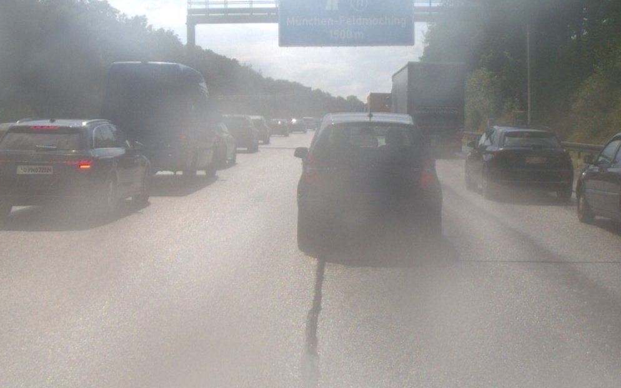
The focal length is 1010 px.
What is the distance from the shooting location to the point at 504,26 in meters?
68.1

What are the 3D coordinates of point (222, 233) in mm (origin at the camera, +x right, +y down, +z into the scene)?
(-1168, 502, 13567)

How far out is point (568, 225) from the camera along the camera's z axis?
587 inches

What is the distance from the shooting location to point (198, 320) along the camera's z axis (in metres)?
7.90

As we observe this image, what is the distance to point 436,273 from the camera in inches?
401

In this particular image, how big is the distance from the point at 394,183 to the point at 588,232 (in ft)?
12.3

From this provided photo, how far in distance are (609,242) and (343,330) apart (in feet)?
21.0

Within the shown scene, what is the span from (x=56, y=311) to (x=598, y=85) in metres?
49.1

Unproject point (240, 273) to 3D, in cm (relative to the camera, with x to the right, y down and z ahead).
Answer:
(-69, 74, 1007)

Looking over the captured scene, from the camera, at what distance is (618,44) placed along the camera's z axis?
174ft

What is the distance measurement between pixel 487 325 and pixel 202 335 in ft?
6.91

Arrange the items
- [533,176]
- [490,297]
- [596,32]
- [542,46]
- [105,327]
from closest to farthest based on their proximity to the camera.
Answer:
[105,327]
[490,297]
[533,176]
[596,32]
[542,46]

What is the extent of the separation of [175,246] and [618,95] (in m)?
39.8

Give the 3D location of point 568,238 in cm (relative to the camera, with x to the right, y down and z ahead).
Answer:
(340, 57, 1318)

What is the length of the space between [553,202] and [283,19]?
4130cm

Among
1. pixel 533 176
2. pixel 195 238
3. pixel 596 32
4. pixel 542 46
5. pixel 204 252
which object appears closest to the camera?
pixel 204 252

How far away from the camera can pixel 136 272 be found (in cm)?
1023

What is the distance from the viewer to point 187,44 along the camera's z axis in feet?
196

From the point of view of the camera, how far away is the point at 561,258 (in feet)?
37.0

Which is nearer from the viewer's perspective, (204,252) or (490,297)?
(490,297)

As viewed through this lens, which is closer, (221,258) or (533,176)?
(221,258)

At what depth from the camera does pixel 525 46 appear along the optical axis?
68220mm

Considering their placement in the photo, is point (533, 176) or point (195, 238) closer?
point (195, 238)
